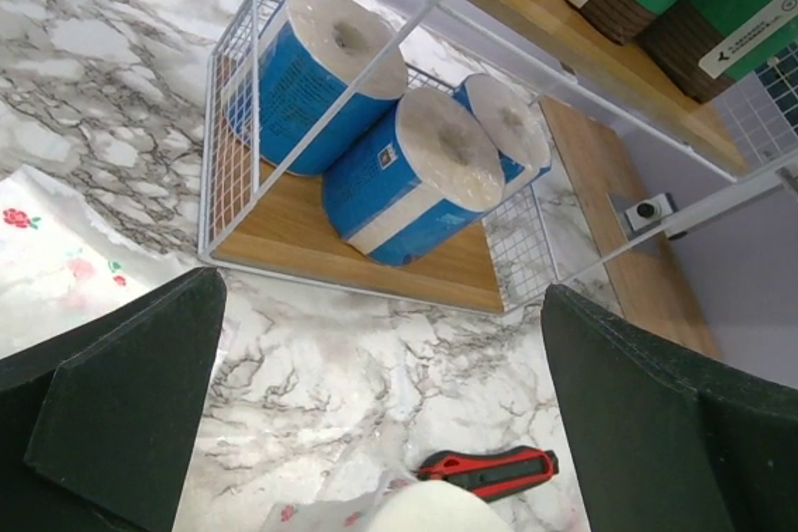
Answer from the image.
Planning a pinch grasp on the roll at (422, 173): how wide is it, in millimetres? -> 99 mm.
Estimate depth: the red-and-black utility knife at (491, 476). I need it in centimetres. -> 42.1 cm.
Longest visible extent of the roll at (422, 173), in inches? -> 5.6 in.
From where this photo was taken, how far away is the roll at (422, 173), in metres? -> 0.381 m.
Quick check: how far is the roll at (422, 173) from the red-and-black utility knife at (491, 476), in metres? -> 0.238 m.
